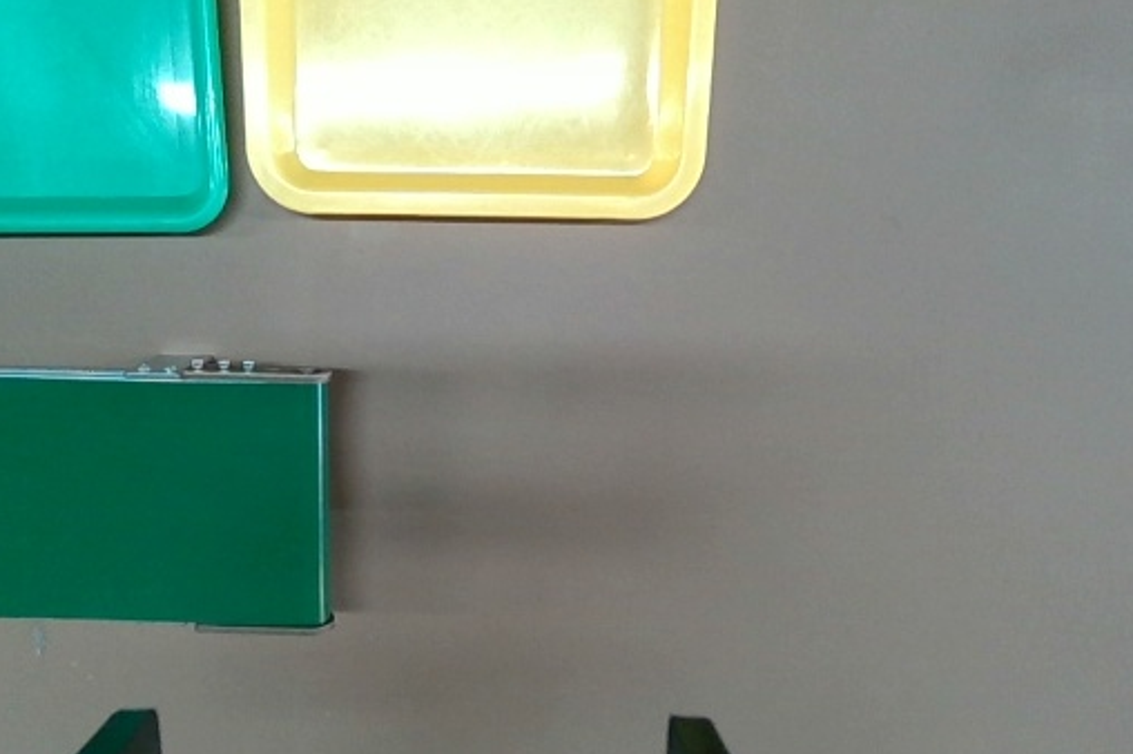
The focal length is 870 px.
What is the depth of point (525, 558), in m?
0.582
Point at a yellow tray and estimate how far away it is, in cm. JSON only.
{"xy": [469, 50], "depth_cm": 50.8}
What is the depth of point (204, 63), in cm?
49.6
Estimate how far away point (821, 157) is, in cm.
52.1
